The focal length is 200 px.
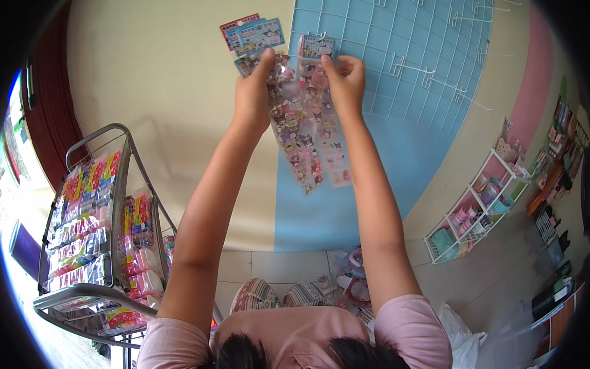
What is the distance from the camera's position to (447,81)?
39.4 cm

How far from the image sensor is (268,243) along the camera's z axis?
887 mm

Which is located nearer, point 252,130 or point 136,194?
point 252,130

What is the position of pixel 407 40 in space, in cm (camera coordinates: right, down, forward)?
(28.3, -36.9, 33.1)

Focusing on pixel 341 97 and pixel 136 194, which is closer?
pixel 341 97

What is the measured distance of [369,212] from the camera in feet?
1.011

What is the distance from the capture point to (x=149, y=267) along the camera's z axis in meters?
0.314

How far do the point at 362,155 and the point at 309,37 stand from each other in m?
0.227

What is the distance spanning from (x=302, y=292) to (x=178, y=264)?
0.572m

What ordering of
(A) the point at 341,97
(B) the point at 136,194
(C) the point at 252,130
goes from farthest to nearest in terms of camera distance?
(B) the point at 136,194, (A) the point at 341,97, (C) the point at 252,130

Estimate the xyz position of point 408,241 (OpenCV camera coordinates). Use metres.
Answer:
(0.799, 0.392, 1.168)

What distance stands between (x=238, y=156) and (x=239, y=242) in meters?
0.746

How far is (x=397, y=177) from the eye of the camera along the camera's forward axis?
0.659 m

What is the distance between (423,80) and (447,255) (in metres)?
1.064

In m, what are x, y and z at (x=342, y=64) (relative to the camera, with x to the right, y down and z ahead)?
(0.090, -0.231, 0.315)

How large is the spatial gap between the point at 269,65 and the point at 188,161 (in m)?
0.428

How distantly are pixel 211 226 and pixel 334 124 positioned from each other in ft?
0.852

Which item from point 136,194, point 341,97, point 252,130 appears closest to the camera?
point 252,130

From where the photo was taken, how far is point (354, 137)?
302 mm

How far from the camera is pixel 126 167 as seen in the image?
322 mm

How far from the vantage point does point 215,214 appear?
25.1 cm

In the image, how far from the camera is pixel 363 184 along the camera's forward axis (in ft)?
1.018

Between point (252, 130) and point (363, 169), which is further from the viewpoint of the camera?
point (363, 169)
